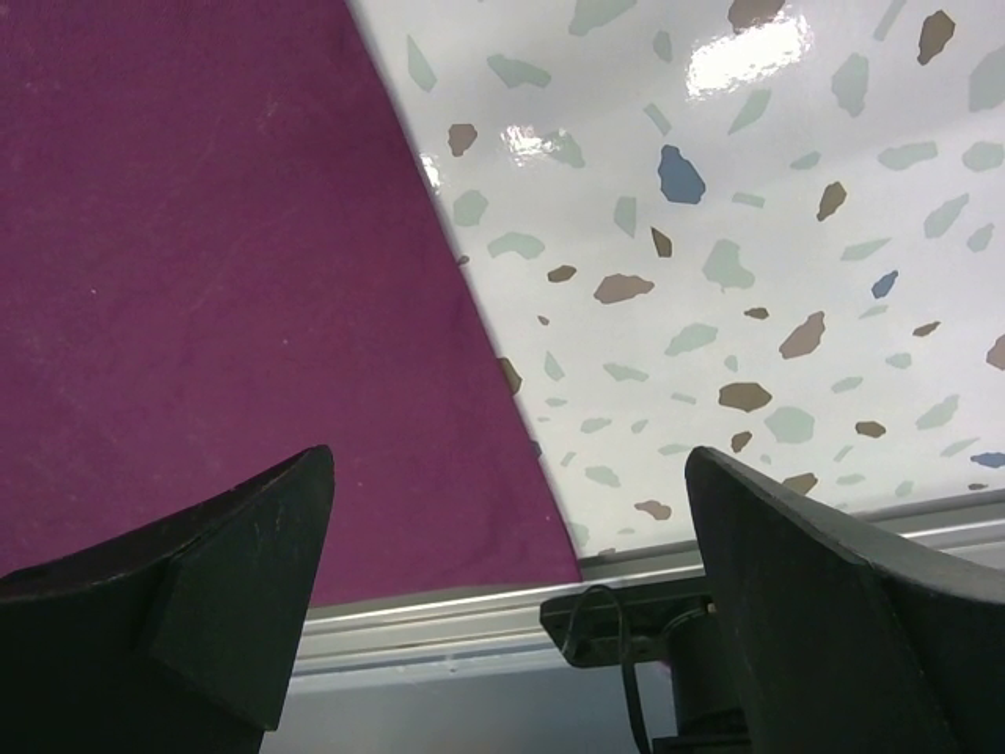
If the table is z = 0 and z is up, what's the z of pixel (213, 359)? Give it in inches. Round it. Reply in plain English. Its height is 0 inches.
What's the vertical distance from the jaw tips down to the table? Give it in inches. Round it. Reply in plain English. The drop is 4 inches.
